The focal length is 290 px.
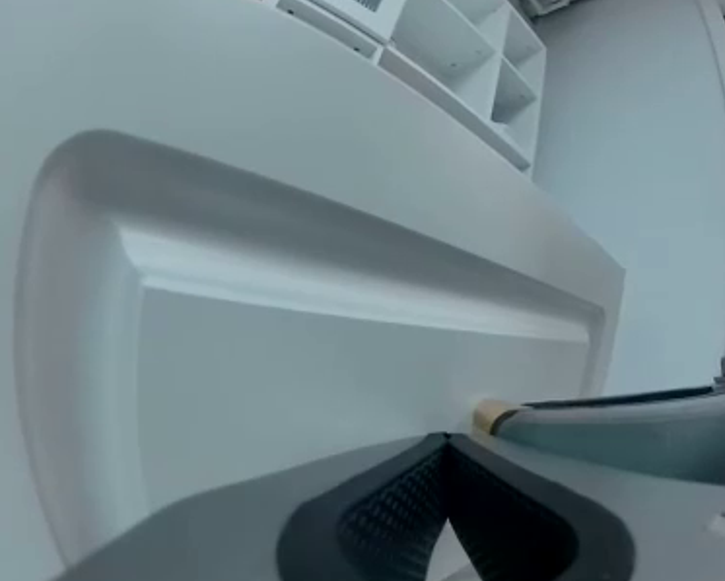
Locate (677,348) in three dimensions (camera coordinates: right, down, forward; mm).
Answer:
(1102, 217, 651)

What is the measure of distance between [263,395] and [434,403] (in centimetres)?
6.6

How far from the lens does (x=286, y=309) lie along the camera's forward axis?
0.10 m

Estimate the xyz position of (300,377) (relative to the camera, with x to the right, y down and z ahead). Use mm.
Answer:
(-22, 30, 101)

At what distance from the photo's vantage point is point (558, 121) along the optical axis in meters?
1.19

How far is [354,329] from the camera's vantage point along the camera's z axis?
4.21 inches

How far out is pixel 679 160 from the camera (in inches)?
26.81

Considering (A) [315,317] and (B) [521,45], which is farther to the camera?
(B) [521,45]

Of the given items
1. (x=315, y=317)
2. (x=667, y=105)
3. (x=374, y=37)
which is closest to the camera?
(x=315, y=317)

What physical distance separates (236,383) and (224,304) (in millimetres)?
25

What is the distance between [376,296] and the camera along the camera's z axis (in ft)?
0.36

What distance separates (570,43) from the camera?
1143 mm

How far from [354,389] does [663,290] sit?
4.154 ft

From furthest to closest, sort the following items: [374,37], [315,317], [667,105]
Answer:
[667,105]
[374,37]
[315,317]

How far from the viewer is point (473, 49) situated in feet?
2.72

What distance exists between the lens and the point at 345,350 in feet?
0.35

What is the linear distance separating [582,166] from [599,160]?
0.09 meters

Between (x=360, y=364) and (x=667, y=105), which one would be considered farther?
(x=667, y=105)

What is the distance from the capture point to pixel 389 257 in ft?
0.36

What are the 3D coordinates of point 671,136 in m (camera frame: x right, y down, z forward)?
(1.236, -0.684, 0.705)

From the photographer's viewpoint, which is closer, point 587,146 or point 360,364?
point 360,364

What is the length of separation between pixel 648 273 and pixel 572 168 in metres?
0.65

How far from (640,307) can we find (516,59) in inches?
49.75
